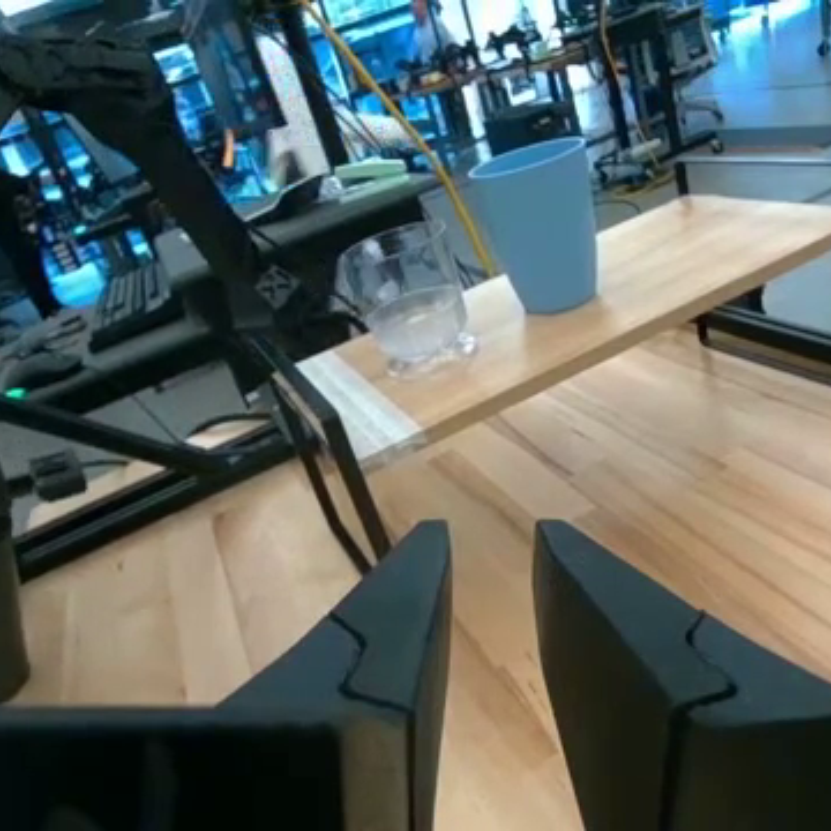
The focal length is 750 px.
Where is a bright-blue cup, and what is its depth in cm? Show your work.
Pixel: (534, 220)
Edges: (522, 149), (555, 312)
Span in pixels = sqrt((555 - 522)**2 + (312 - 149)**2) = 166 px
Actual span ~ 11.3 cm
Distance from the camera = focal length * actual span / span in pixels = 750 * 11.3 / 166 = 51.1 cm
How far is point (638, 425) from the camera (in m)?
0.65
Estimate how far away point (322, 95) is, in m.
1.47
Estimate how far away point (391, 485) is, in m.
0.69
